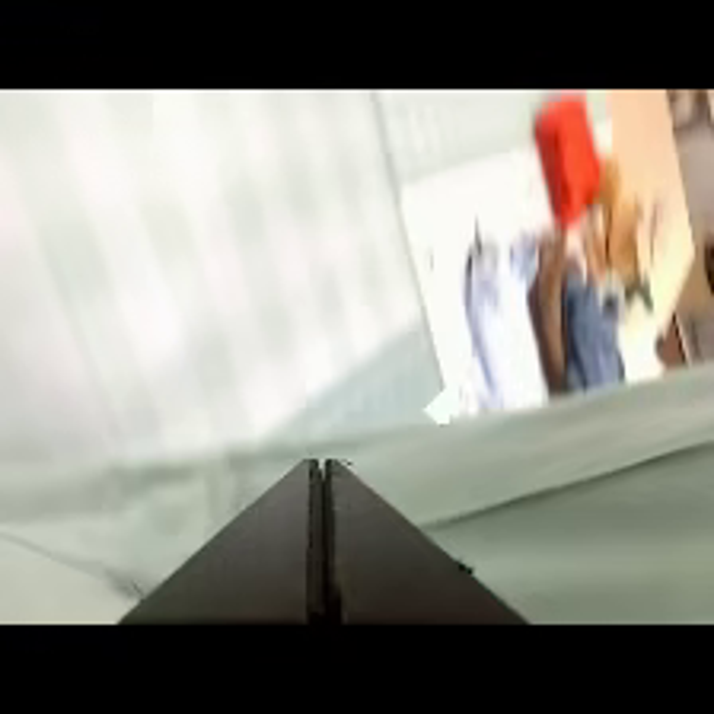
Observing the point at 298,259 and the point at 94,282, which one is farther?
the point at 298,259

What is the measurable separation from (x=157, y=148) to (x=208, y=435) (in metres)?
0.173

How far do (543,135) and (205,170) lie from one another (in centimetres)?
77.3

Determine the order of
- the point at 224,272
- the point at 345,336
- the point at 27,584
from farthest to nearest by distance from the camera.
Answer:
the point at 345,336, the point at 224,272, the point at 27,584

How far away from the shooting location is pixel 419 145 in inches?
29.39

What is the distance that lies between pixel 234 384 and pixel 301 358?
0.077m

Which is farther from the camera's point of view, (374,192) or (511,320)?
(511,320)

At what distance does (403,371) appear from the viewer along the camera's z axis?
26.89 inches

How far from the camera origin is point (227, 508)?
475 millimetres

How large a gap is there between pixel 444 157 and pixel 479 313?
0.565 feet

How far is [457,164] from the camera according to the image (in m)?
0.834

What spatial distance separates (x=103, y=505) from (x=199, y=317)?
13.0cm

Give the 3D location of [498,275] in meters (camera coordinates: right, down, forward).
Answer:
(0.196, -0.111, 0.905)

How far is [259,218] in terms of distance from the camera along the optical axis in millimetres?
524

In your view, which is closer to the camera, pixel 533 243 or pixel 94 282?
pixel 94 282

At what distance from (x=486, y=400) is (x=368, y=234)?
271mm

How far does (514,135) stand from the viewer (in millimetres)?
1009

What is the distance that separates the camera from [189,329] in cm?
46.2

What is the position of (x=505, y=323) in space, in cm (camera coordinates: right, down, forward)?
(20.4, -5.4, 90.6)

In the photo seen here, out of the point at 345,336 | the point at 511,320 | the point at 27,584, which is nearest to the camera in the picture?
the point at 27,584

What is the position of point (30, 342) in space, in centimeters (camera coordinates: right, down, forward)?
(-14.6, -1.3, 36.9)

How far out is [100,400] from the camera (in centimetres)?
40.3

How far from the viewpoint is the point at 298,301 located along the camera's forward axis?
1.830 feet
